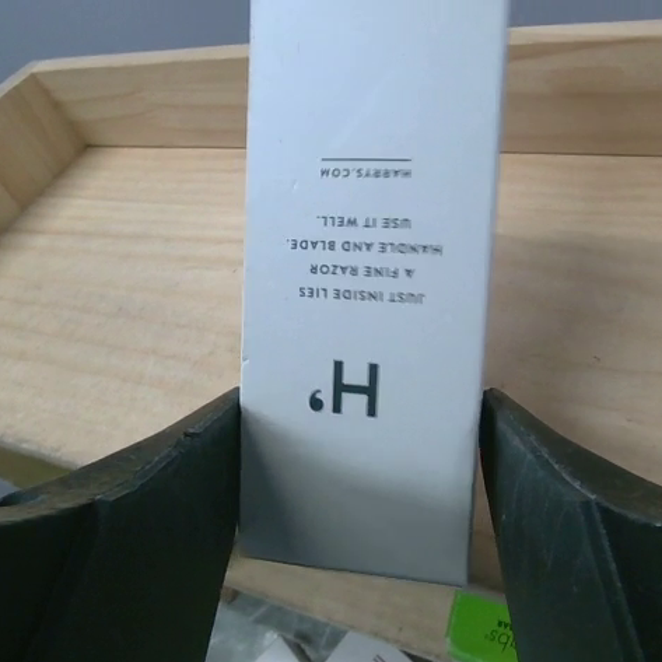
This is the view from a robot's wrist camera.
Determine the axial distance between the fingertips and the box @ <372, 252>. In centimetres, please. approximately 1.0 centimeters
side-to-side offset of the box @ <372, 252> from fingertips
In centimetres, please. 0.3 centimeters to the right
